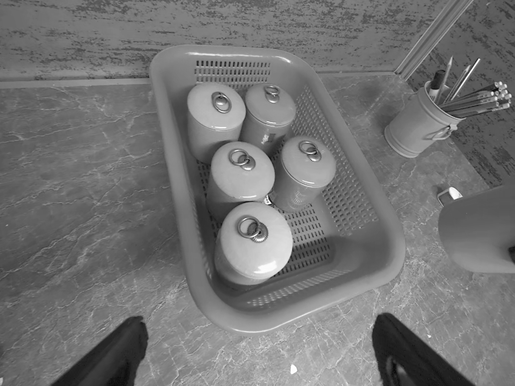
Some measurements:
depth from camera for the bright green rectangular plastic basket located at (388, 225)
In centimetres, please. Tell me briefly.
Around 30.3 centimeters.
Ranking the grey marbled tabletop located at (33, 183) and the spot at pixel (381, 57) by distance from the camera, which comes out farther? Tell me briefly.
That would be the spot at pixel (381, 57).
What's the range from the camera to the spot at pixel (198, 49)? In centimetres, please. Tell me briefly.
Maybe 36.1 centimeters.
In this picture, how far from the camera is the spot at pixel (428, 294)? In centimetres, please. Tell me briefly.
38.1 centimeters, roughly.
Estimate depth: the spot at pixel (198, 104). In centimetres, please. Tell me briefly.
The spot at pixel (198, 104) sits about 31.2 centimeters away.
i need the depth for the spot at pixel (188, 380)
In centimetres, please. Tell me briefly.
It's roughly 25.7 centimeters from the lens.
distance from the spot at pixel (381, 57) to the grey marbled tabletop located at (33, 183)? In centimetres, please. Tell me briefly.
Somewhere around 81.4 centimeters.
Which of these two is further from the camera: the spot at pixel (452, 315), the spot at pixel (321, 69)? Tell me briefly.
It's the spot at pixel (321, 69).
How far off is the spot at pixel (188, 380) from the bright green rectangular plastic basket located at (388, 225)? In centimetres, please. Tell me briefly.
Somewhere around 28.8 centimeters.
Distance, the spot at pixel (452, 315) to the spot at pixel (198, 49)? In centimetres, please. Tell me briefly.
Around 55.7 centimeters, point to point.
